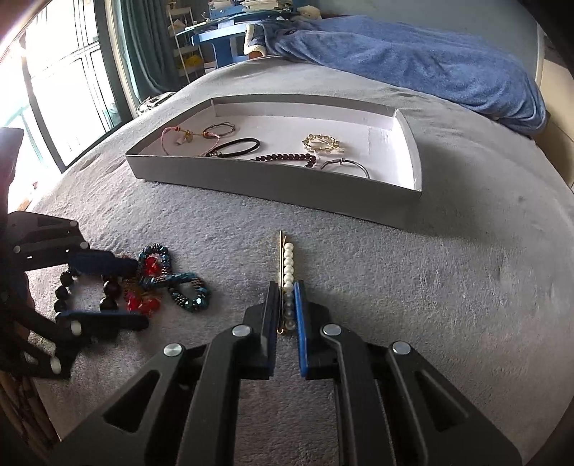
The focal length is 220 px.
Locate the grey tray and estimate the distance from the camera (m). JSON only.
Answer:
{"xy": [272, 186], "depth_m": 0.162}

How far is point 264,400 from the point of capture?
8.6cm

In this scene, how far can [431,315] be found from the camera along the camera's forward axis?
0.106 m

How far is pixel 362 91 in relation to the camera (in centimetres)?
40.6

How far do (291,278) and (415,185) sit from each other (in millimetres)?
109

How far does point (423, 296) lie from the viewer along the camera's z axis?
11.4cm

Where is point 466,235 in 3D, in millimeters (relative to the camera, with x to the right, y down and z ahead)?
(155, 0, 141)

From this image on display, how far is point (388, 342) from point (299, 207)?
11.5 centimetres

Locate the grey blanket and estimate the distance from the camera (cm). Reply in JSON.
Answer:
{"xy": [412, 286], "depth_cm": 12.0}

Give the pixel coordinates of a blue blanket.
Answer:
(412,60)

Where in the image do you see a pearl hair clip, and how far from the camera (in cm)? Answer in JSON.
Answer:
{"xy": [287, 265], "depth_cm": 13.2}

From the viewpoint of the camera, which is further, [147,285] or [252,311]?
[147,285]

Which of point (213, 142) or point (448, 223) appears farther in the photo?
point (213, 142)

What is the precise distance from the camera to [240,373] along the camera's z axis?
0.064 meters

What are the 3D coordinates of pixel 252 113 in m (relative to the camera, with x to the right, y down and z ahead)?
(-0.049, -0.191, 0.305)

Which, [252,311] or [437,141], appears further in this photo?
[437,141]

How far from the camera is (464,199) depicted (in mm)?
170

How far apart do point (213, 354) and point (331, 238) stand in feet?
0.355

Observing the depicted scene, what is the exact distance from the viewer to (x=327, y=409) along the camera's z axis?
0.264ft

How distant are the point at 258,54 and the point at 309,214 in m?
1.032

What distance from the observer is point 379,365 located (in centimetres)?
6.4
